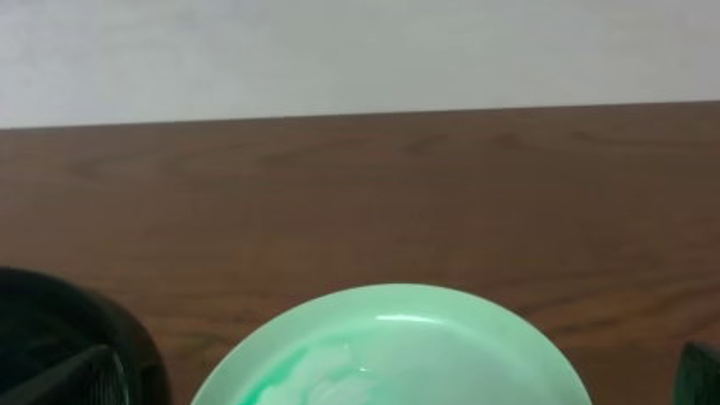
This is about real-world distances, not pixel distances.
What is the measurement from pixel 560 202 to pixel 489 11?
0.223 metres

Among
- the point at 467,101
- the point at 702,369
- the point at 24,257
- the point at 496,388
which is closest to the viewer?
the point at 702,369

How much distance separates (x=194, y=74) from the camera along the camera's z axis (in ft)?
1.977

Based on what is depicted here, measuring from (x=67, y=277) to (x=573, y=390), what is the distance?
34.5 centimetres

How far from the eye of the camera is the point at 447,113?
23.40 inches

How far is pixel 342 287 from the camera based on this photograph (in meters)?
0.372

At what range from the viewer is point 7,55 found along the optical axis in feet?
1.982

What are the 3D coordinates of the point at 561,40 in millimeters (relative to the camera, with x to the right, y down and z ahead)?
(208, -167, 556)

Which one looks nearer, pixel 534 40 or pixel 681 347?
pixel 681 347

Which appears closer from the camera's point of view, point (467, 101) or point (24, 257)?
point (24, 257)

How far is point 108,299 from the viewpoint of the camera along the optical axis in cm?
38.0

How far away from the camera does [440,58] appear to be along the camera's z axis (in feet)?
1.886

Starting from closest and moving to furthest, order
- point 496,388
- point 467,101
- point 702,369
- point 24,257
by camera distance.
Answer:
point 702,369, point 496,388, point 24,257, point 467,101

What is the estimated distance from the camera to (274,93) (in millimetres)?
608

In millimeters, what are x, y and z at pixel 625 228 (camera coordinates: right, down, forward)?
(196, 19, 401)

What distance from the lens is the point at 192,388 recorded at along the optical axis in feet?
1.020

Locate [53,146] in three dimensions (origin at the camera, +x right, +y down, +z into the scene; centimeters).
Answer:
(-32.3, -6.0, 59.9)

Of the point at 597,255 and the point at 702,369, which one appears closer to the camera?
the point at 702,369

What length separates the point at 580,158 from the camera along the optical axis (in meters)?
0.493

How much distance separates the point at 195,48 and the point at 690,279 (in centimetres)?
50.0

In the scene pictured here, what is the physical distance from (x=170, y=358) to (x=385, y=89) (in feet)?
1.203

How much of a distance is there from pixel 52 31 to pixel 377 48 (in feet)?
1.110
